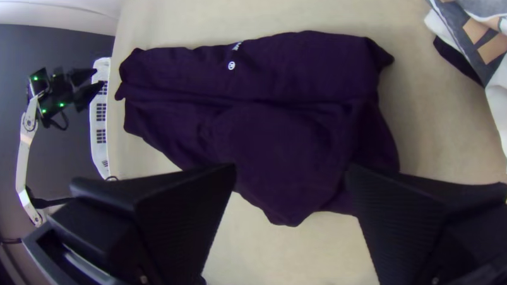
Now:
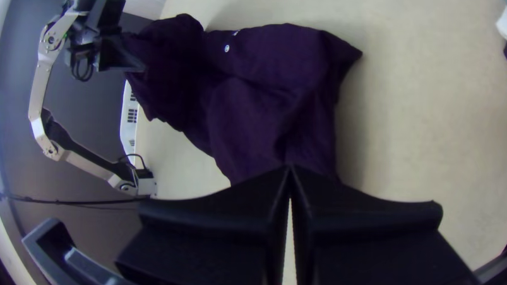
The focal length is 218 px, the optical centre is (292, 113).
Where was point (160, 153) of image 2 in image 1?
[134, 168]
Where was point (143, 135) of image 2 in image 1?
[115, 154]
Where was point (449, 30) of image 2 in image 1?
[378, 30]
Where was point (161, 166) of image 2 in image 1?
hidden
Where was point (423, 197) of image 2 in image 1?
hidden
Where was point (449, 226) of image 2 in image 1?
hidden
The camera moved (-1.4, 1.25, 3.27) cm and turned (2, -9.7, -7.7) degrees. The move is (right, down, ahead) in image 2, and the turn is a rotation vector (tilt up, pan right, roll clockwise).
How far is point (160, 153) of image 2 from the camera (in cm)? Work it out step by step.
In image 1: (134, 168)
Lens distortion: too large to triangulate
Depth by eye ≈ 50.5 cm
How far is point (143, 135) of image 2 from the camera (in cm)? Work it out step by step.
In image 1: (115, 154)
Lens distortion: too large to triangulate
Depth by eye ≈ 62.9 cm
